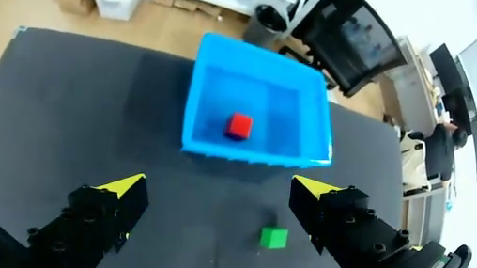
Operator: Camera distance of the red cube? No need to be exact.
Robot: Looks like 11 inches.
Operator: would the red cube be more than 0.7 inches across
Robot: Yes
